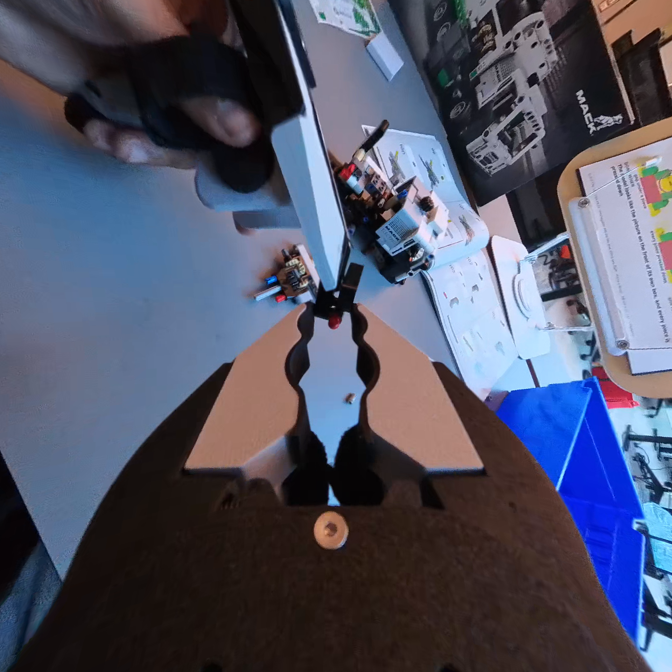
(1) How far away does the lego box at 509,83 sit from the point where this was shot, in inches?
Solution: I'd say 15.6in.
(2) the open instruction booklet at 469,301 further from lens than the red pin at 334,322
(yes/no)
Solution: Yes.
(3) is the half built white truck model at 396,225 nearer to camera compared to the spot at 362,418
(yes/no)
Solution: No.
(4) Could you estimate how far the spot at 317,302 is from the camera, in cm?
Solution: Roughly 14.1cm from the viewpoint.
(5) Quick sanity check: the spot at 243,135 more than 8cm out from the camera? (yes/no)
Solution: Yes.
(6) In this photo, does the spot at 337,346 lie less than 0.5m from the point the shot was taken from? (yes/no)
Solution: Yes.
